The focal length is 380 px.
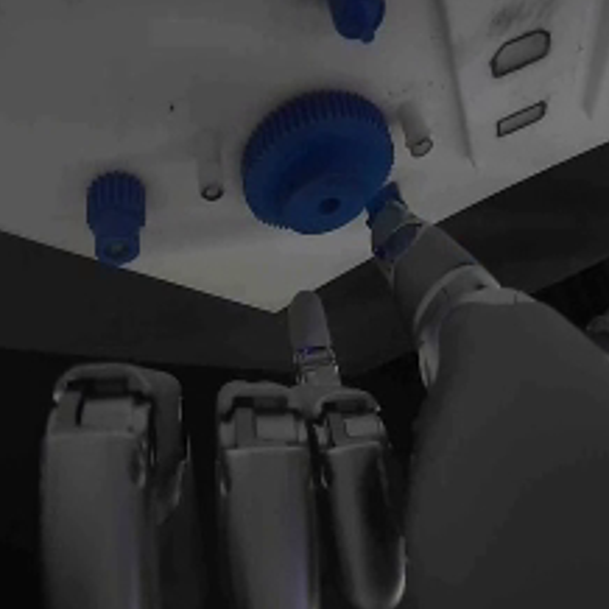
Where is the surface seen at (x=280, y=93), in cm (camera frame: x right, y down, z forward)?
(-1.0, -5.6, 12.1)

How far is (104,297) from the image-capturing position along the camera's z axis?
0.639ft

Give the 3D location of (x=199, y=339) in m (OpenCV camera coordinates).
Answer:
(-0.080, 0.020, 0.289)

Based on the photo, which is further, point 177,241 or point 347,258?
point 347,258

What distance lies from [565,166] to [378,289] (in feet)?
0.544

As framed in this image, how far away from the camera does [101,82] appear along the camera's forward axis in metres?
0.098

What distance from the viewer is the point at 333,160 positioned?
13.3 cm

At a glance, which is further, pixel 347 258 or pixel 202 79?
pixel 347 258

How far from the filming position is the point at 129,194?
130mm

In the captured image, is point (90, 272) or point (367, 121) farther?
point (90, 272)

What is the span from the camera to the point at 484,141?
0.493ft

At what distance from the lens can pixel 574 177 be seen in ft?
0.703

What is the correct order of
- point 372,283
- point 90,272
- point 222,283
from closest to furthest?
1. point 90,272
2. point 222,283
3. point 372,283

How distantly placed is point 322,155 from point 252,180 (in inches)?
1.03

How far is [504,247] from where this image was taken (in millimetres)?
303

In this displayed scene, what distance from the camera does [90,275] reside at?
0.174m

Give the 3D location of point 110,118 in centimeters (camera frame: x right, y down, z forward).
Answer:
(-6.2, -4.6, 10.9)

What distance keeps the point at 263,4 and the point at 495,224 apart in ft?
0.743

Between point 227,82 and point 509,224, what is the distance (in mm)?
238

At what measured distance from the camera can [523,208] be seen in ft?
0.792

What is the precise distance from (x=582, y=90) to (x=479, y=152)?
5.6cm

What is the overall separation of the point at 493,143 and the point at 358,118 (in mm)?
74

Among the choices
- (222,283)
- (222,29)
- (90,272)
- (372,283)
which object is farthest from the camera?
(372,283)
